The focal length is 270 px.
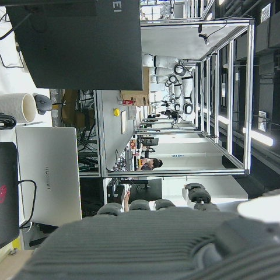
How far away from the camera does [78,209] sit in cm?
86.6

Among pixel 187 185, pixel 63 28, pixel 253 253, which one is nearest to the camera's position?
pixel 253 253

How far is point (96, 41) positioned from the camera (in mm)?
693

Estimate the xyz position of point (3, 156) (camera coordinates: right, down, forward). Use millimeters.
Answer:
(-355, 42, 715)

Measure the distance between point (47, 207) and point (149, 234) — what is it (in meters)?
0.885

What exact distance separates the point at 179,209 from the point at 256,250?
0.043 meters

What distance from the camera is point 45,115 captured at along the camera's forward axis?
0.972m

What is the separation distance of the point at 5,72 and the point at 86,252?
822 millimetres

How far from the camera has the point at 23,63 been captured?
0.865m

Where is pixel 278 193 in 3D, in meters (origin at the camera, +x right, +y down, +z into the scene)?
(0.089, 0.034, 0.171)

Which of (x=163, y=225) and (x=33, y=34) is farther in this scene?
(x=33, y=34)

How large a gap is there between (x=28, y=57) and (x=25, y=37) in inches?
2.44

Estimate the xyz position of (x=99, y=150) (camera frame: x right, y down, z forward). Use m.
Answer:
(-0.271, 0.072, 1.817)

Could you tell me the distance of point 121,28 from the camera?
0.664 meters

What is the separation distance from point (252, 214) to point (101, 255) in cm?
9.0

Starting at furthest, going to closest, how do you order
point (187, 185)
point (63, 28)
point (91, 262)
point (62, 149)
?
point (62, 149) > point (63, 28) > point (187, 185) > point (91, 262)

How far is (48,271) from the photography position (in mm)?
82

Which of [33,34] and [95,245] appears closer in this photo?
[95,245]

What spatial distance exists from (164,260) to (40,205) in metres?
0.914

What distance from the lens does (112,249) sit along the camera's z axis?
3.37 inches

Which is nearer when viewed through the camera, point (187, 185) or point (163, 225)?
point (163, 225)

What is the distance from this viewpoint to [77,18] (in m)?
0.647

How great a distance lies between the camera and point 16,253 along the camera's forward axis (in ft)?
2.547
